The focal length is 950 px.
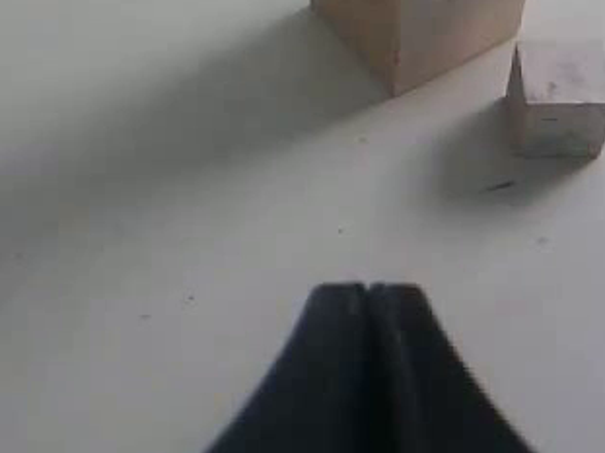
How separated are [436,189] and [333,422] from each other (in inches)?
13.88

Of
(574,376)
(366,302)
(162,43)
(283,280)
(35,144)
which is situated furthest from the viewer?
(162,43)

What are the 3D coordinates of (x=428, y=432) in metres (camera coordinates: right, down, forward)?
(0.011, 0.017, 0.085)

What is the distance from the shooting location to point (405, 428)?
8.6 centimetres

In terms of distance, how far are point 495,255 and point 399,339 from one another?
0.320 metres

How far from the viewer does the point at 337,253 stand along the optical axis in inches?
16.40

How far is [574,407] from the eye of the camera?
1.230ft

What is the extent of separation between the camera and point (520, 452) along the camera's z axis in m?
0.083

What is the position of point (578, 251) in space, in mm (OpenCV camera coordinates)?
(119, 11, 412)

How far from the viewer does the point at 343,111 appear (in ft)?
1.509

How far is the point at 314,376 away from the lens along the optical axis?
3.71 inches

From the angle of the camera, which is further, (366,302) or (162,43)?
(162,43)

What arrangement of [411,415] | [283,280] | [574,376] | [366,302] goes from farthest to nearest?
[283,280], [574,376], [366,302], [411,415]

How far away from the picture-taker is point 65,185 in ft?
1.451

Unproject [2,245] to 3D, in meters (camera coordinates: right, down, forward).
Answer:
(-0.128, 0.007, 0.426)

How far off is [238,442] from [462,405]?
0.82 inches

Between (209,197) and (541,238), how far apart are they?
149 millimetres

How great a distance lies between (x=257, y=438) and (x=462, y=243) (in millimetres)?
340

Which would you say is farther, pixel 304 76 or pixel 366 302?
pixel 304 76

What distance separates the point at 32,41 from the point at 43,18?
0.017 meters

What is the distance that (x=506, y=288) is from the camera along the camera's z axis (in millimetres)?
404

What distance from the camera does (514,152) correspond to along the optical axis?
44.1 cm

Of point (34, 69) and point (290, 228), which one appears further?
point (34, 69)
